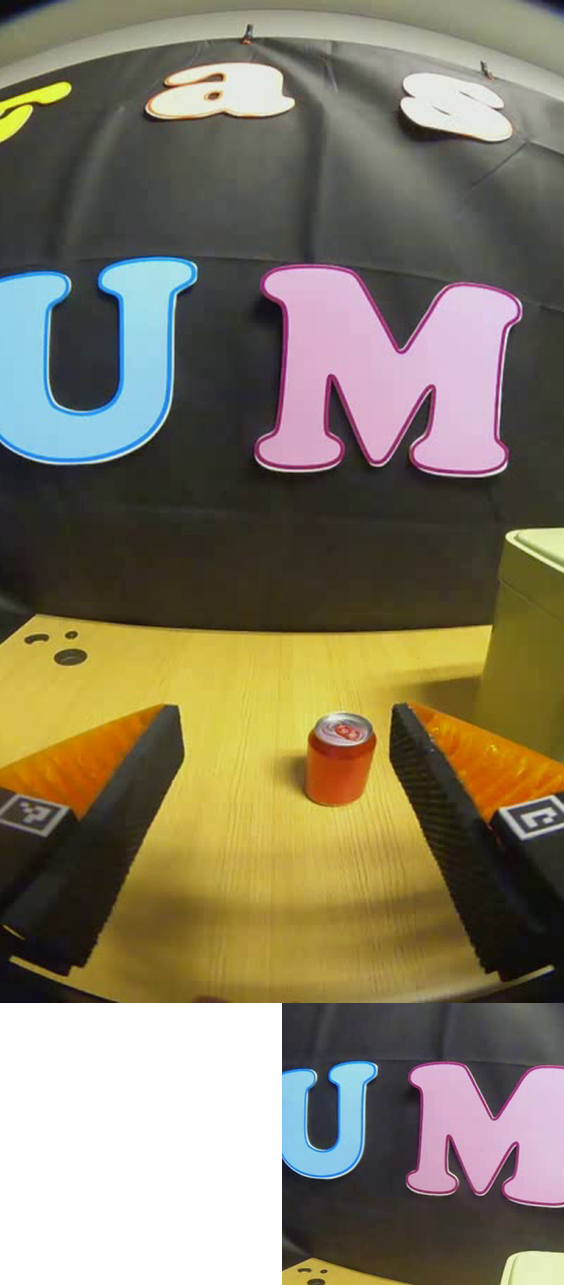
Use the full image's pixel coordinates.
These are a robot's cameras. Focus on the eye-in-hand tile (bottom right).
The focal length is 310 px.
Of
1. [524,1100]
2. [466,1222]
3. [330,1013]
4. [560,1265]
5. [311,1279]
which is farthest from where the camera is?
[311,1279]

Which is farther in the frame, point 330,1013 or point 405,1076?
point 330,1013

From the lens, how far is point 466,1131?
1.879 feet

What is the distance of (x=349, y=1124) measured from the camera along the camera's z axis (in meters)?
0.664

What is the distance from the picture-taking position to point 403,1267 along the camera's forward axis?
29.08 inches

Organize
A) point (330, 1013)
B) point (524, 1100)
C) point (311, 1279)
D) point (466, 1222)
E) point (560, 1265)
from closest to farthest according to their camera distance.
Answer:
1. point (560, 1265)
2. point (524, 1100)
3. point (466, 1222)
4. point (330, 1013)
5. point (311, 1279)

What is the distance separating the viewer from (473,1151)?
57.3 centimetres

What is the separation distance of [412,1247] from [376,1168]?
0.786 feet

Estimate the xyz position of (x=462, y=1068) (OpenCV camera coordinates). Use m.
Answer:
(0.070, -0.169, 0.563)

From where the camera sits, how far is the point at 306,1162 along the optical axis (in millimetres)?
723

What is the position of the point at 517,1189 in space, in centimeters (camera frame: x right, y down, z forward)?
(18.2, 10.0, 55.1)

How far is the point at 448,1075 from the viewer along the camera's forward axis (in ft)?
1.884

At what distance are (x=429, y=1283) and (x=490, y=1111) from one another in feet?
1.762

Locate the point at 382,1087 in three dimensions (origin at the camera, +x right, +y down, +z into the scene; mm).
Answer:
(-91, -138, 632)

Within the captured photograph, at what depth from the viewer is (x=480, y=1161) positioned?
1.871 ft

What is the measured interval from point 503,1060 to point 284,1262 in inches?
37.86

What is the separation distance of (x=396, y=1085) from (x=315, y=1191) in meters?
0.382

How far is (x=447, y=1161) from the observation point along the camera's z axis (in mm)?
598

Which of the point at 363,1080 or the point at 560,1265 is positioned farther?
the point at 363,1080

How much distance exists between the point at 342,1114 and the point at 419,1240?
38.0 cm

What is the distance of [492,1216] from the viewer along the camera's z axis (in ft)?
1.917

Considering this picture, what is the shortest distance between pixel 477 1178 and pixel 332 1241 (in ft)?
1.689

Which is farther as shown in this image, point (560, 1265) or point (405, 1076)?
point (405, 1076)
